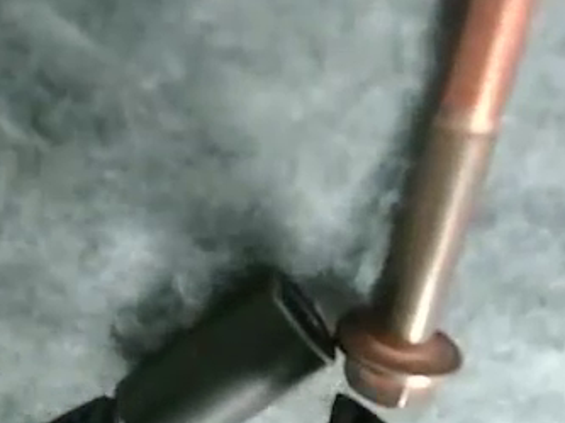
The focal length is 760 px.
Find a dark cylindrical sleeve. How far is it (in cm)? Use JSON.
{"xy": [223, 364], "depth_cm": 12.3}
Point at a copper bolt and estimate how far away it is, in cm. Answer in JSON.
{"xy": [452, 160], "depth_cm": 11.0}
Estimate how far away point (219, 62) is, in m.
0.107
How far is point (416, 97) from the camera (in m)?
0.111
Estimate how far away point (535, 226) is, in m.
0.122
